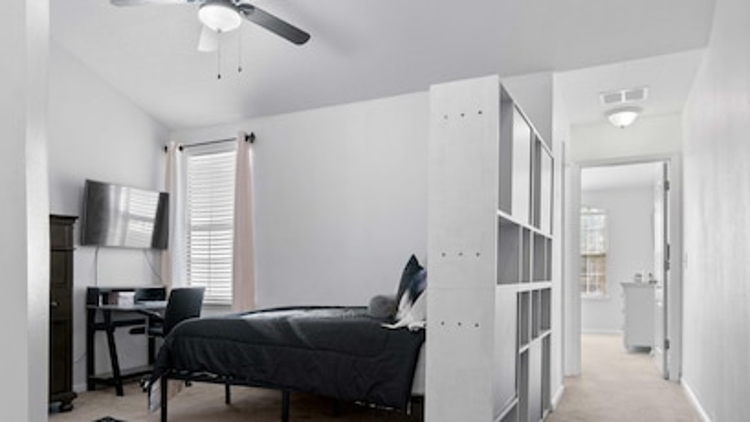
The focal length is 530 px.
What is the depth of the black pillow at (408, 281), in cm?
344.7
